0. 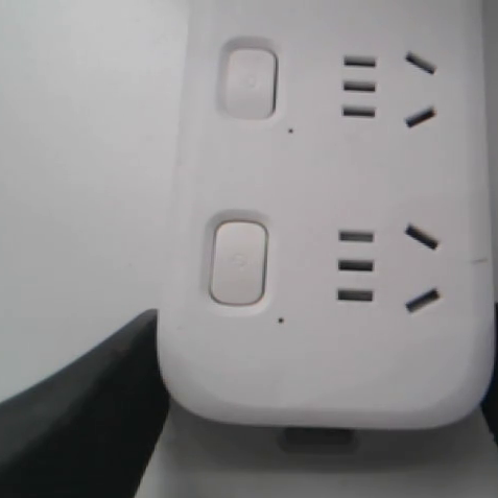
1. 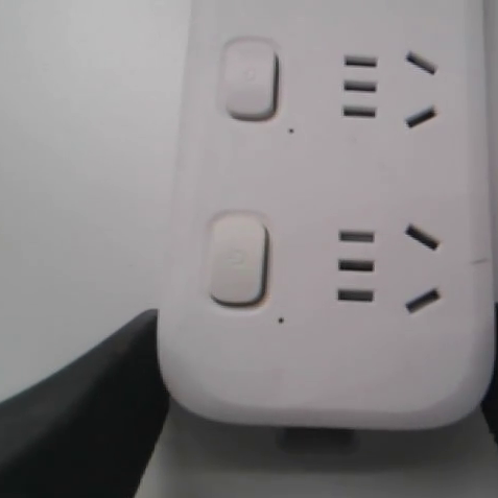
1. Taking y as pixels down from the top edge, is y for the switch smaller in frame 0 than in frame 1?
no
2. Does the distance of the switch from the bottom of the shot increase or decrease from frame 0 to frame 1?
increase
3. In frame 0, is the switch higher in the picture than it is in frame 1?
no
